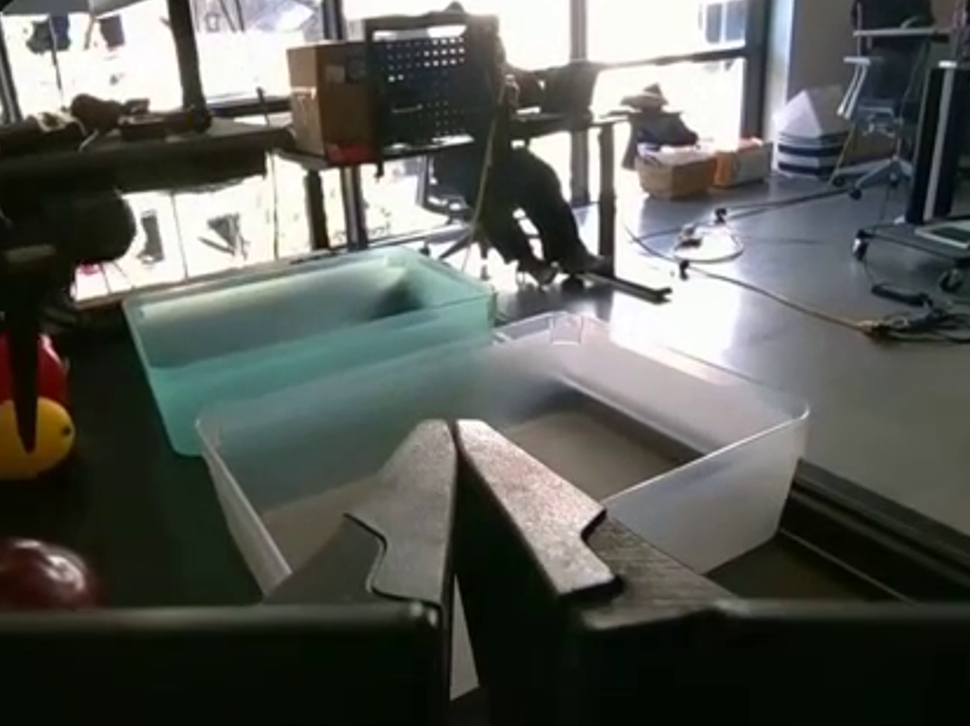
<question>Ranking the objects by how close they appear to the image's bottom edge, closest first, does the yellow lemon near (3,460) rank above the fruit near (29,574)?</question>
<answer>no</answer>
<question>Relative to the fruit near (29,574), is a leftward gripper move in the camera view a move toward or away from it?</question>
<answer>toward</answer>
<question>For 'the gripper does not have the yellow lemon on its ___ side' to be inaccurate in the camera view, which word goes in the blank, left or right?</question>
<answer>left</answer>
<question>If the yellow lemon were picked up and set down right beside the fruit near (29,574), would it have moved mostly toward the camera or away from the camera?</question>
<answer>toward the camera</answer>
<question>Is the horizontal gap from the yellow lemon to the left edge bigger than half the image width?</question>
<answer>no</answer>
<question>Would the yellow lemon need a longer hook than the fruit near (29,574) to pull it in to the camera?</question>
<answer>yes</answer>
